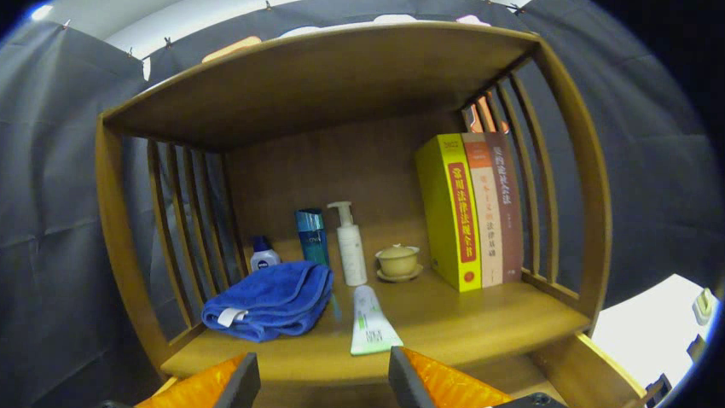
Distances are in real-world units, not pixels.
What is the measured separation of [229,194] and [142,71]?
0.763m

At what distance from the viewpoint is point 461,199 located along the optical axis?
41.3cm

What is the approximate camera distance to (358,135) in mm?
575

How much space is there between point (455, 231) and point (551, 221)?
0.154 metres

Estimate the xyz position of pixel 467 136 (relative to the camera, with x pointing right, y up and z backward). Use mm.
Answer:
(171, 128, -420)

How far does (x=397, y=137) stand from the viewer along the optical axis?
0.573 metres

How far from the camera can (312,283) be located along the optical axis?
1.261ft

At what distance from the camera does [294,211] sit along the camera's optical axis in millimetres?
561

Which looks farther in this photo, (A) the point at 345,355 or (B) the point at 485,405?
(A) the point at 345,355

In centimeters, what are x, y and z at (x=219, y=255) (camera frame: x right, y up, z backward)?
(-26.0, -10.2, -45.4)

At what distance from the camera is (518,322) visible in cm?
27.3

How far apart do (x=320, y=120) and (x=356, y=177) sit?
15.1 cm

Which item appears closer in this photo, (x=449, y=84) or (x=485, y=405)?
(x=485, y=405)

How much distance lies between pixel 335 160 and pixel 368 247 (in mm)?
216

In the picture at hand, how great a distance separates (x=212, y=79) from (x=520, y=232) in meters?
0.502

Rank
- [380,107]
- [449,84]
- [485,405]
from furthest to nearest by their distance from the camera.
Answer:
[380,107]
[449,84]
[485,405]

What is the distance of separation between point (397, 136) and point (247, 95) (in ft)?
1.081

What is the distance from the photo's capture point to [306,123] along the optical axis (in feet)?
1.662

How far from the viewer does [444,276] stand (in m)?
0.476

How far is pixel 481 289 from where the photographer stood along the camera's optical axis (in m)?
0.400

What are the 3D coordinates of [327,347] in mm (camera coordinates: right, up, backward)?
(-36, -187, -278)

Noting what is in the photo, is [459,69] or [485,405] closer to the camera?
[485,405]

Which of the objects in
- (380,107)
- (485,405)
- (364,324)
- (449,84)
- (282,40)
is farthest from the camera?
(380,107)
